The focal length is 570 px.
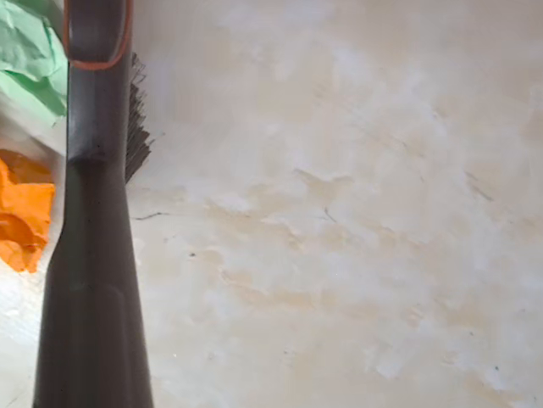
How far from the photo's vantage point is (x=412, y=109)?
0.298 meters

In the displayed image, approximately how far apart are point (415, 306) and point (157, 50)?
0.180 meters

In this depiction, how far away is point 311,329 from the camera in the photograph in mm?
317

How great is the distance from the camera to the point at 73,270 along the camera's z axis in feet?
0.371

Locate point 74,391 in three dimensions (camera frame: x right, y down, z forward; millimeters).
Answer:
(-32, 28, 89)

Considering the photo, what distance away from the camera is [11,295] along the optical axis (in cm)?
26.6

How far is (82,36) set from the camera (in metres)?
0.151

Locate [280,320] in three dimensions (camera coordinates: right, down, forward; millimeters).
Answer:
(0, 54, 311)

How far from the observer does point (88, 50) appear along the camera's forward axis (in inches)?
5.99

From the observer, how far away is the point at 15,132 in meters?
0.244

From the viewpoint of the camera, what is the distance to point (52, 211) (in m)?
0.257

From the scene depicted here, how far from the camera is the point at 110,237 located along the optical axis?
0.411ft

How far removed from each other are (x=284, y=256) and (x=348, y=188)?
0.044m

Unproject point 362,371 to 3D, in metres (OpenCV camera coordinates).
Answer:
(0.040, 0.080, 0.333)

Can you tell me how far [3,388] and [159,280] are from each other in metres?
0.098

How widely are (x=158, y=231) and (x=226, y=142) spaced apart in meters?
0.052
